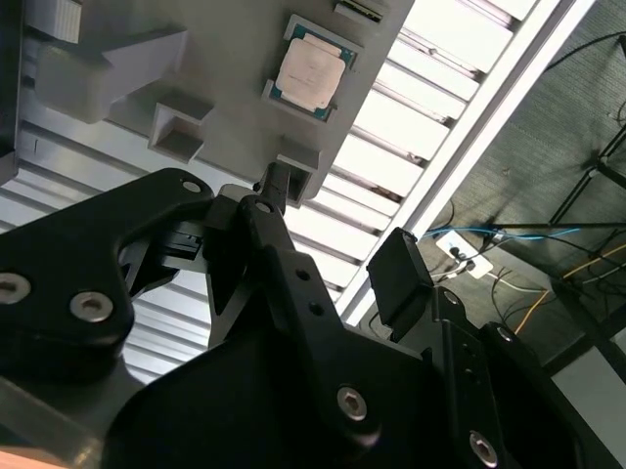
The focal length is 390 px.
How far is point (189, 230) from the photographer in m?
0.10

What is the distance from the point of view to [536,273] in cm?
135.4

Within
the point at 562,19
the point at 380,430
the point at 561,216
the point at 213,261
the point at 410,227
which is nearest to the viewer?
the point at 380,430

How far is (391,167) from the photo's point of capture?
34.0cm

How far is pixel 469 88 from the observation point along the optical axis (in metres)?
0.30

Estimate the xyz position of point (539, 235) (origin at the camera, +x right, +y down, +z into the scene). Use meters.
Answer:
(0.678, 0.010, 1.142)

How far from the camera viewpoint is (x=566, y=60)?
3.392 ft

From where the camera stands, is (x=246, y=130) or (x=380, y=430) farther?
(x=246, y=130)

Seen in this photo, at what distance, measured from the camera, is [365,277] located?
40.4cm

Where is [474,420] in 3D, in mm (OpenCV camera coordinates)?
(30, 35, 72)

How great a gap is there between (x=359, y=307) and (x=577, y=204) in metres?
1.15

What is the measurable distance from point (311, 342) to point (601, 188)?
4.802ft

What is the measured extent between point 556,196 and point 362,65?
3.980 ft

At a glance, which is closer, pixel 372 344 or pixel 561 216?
pixel 372 344

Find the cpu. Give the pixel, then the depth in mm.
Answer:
[310, 69], 281 mm

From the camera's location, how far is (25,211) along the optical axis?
378 mm

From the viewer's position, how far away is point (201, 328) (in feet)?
1.49

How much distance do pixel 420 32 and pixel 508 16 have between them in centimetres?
6.3
